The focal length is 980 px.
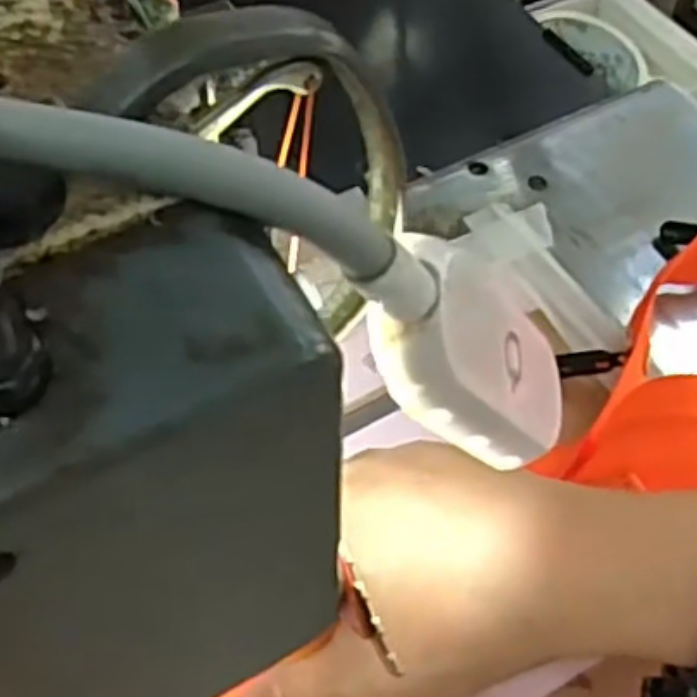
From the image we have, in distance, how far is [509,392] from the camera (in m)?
0.20

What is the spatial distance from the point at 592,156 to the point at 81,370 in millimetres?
394

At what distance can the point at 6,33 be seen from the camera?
14.9 centimetres

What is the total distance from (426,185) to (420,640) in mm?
256

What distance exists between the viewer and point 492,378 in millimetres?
188

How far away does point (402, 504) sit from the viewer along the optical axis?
27.9cm

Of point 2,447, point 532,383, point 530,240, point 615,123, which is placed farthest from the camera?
point 615,123

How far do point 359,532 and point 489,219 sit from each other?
207mm

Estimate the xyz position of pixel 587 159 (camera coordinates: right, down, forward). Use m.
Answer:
(0.116, -0.092, 0.468)

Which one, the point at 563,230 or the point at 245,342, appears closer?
the point at 245,342

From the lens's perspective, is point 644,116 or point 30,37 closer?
point 30,37

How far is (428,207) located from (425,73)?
15.59 inches

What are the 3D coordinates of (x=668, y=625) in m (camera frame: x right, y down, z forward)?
(0.078, 0.067, 0.241)

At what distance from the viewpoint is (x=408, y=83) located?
81.8 centimetres

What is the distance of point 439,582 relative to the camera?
261mm

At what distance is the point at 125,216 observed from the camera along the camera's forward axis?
0.13m

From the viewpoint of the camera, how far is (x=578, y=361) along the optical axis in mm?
391

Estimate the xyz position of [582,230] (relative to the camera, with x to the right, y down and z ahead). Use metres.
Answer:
(0.107, -0.054, 0.442)

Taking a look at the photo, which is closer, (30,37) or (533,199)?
(30,37)

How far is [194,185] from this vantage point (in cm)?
12.7

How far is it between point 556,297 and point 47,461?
33.3 centimetres

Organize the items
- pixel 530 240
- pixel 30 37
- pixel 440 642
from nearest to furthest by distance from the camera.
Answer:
pixel 30 37, pixel 440 642, pixel 530 240

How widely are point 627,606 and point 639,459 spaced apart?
3.89 inches
